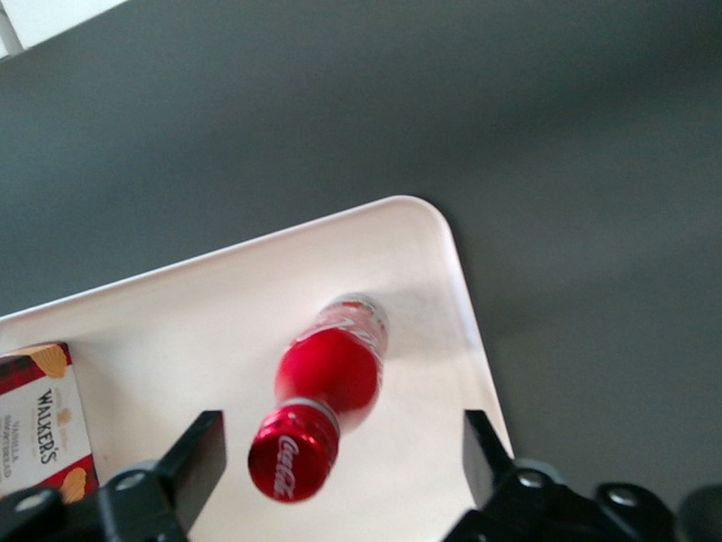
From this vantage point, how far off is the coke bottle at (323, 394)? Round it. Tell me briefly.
Depth: 17cm.
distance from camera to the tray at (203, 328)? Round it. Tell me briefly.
About 32cm.
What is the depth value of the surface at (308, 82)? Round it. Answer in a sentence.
I'd estimate 31cm.
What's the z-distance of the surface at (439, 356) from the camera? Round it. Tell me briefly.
31cm.
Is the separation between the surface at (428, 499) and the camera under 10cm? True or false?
false
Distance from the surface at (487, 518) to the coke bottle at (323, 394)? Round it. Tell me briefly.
~10cm
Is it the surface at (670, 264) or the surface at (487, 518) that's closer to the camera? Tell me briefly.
Going with the surface at (487, 518).
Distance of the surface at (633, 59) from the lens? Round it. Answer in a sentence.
It's 29cm away.
